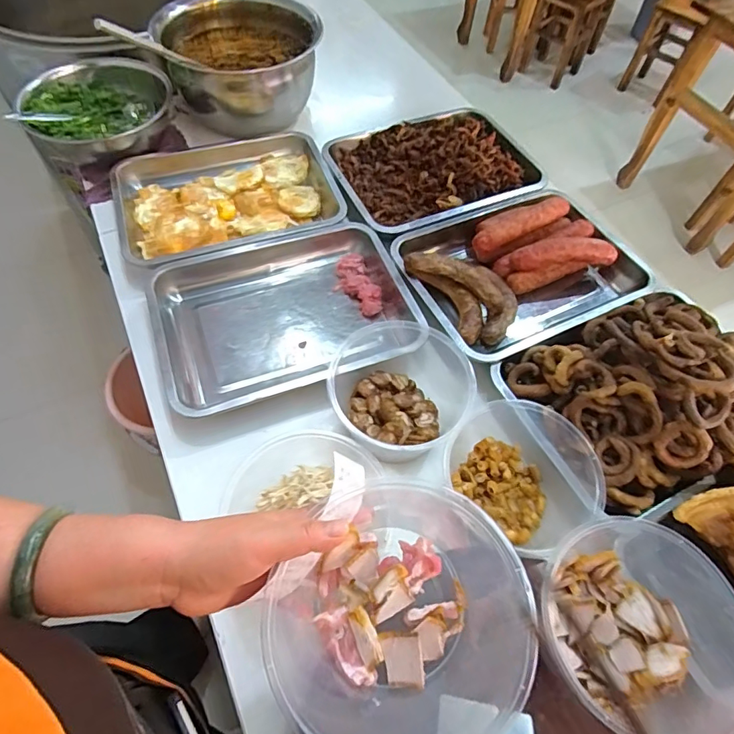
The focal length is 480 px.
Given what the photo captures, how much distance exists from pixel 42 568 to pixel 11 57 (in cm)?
114.3

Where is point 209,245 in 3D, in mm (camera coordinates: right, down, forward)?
(-243, -188, 746)

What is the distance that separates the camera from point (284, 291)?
0.747 metres

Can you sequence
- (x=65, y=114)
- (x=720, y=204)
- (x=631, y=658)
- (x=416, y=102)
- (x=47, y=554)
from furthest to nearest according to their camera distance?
(x=720, y=204), (x=416, y=102), (x=65, y=114), (x=631, y=658), (x=47, y=554)

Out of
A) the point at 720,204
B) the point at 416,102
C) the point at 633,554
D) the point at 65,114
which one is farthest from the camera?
the point at 720,204

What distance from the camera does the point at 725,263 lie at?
1927 mm

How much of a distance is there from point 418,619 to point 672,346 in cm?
40.8

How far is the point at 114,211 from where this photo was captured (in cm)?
83.2

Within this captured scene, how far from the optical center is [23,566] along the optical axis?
0.962ft

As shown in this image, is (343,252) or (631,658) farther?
(343,252)

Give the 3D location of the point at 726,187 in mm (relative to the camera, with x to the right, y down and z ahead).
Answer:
(1364, -681, 1823)

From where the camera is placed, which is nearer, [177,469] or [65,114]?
[177,469]

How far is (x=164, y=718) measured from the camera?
420mm

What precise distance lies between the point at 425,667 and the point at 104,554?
25.3cm

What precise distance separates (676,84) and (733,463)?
190.2cm

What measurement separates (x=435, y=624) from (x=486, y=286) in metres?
0.474

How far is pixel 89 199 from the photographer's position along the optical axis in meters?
0.859

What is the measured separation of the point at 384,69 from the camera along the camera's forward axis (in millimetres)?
1294

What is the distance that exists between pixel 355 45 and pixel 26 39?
743 mm

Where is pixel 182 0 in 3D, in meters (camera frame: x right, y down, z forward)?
(-0.357, -0.710, 0.932)

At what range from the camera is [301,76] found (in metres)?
0.906

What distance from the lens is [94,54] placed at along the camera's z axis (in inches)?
36.34

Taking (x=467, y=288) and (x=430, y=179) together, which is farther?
(x=430, y=179)
